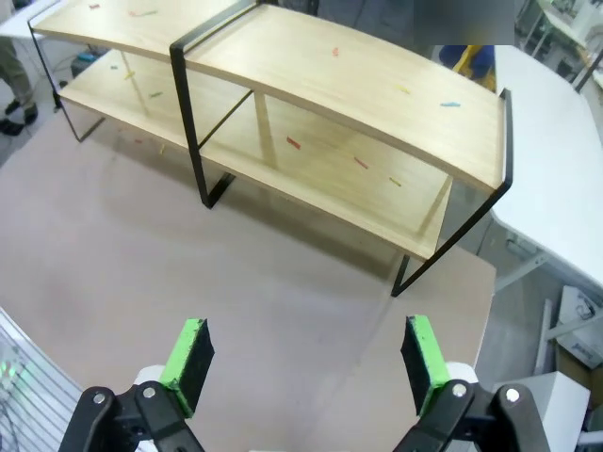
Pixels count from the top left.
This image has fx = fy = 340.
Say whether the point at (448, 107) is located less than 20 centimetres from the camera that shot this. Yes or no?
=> no
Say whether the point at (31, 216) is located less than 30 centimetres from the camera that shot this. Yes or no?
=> no
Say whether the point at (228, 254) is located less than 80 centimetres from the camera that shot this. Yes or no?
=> yes
